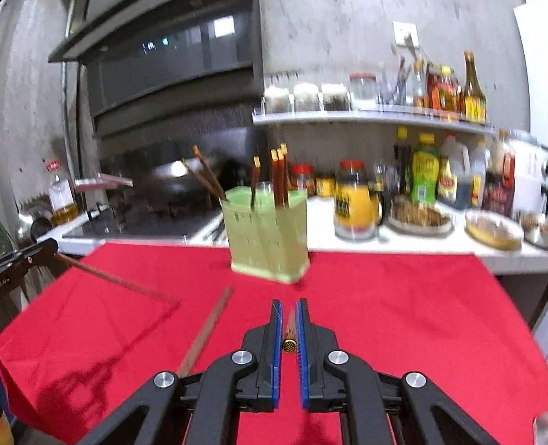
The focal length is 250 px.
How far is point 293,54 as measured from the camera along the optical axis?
74.8 centimetres

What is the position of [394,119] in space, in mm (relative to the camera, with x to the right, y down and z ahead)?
(347, -311, 638)

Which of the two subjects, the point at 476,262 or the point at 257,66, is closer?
the point at 476,262

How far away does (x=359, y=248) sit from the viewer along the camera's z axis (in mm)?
511

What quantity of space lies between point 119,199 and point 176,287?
836 mm

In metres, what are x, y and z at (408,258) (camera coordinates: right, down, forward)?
(0.265, 0.068, 0.445)

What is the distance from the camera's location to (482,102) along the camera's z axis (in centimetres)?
52.3

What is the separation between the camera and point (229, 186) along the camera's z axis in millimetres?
990

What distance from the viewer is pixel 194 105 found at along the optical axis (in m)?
0.869

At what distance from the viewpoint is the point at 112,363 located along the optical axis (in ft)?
0.846

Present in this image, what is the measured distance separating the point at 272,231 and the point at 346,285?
0.490 feet

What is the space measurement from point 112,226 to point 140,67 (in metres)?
0.674

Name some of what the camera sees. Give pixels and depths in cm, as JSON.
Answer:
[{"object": "pale green perforated holder", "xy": [267, 236], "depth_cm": 40.7}, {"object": "yellow mug", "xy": [355, 210], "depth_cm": 50.6}]

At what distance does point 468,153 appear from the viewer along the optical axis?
62.5 cm

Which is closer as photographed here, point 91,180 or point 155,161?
point 91,180

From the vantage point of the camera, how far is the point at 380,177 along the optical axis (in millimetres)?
776

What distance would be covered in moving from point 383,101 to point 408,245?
0.465 m

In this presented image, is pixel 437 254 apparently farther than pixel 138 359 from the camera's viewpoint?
Yes
